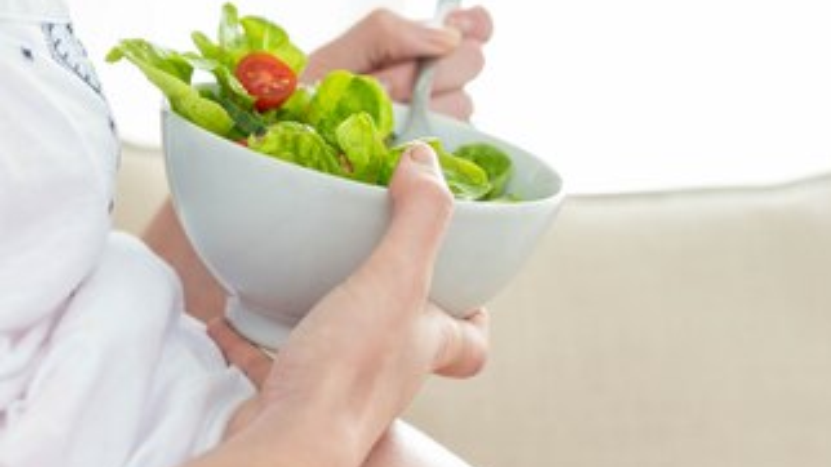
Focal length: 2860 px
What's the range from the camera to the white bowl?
around 1.28 meters
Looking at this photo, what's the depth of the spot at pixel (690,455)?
around 1.66 meters
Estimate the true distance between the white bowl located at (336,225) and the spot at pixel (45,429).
around 0.16 meters
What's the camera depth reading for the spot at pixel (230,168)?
around 1.27 meters
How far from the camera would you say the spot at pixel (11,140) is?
around 1.25 meters
